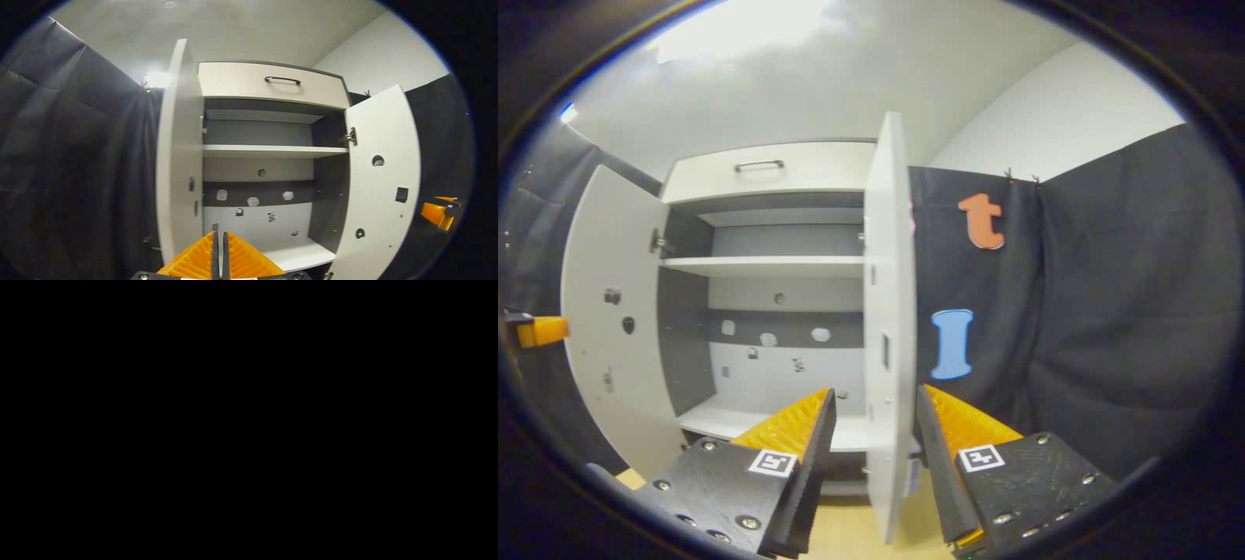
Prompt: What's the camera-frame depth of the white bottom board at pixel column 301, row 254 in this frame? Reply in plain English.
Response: The distance between the lens and the white bottom board at pixel column 301, row 254 is 45 cm.

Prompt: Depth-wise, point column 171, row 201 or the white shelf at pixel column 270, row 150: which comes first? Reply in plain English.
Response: Measured from the camera, the closer of point column 171, row 201 and the white shelf at pixel column 270, row 150 is point column 171, row 201.

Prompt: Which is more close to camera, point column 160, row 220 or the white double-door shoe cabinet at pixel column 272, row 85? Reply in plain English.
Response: Weighing point column 160, row 220 against the white double-door shoe cabinet at pixel column 272, row 85 for camera distance, the nearer is point column 160, row 220.

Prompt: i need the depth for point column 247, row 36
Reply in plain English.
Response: Point column 247, row 36 appears at a camera distance of 155 cm.

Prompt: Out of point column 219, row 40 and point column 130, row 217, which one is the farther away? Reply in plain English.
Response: As for point column 219, row 40 and point column 130, row 217, the farther away is point column 219, row 40.

